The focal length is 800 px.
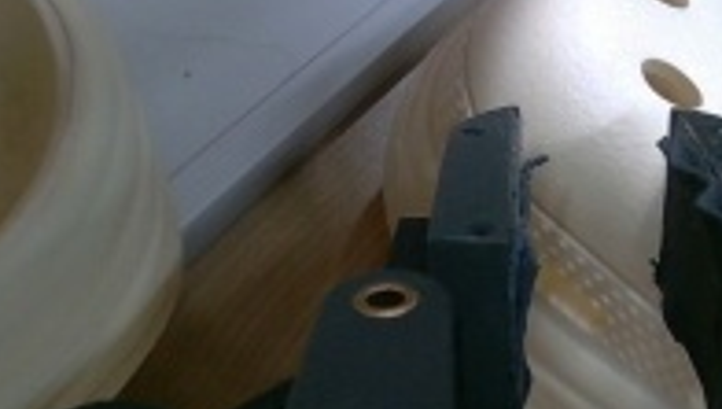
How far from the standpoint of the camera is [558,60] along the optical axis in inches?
3.82

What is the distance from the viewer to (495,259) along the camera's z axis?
0.072 meters

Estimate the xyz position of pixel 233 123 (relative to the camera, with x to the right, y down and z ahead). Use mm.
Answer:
(-24, -16, 166)

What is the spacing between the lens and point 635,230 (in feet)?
0.306

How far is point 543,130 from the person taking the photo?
97 mm

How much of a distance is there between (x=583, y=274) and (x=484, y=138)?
24 mm

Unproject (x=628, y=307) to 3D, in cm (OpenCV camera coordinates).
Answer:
(3.4, 1.3, 9.8)

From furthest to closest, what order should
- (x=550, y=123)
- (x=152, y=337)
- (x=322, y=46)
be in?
(x=322, y=46)
(x=152, y=337)
(x=550, y=123)

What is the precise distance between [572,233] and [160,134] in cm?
9.3

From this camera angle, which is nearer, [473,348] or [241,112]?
[473,348]

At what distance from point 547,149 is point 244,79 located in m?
0.090

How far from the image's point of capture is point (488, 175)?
3.22 inches

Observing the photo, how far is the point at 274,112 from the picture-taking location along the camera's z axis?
6.61 inches

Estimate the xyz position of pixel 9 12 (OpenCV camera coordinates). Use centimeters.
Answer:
(-4.3, -2.4, 10.8)

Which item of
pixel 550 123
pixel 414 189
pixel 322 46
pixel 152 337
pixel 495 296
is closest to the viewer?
pixel 495 296

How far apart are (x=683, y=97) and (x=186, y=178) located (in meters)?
0.096

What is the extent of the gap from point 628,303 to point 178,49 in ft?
0.367

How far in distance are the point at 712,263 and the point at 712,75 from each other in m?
0.032

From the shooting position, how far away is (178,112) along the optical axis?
0.544ft

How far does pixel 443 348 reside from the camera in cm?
6.5

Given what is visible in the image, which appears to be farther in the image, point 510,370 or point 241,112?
point 241,112

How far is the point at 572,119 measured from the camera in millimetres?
95
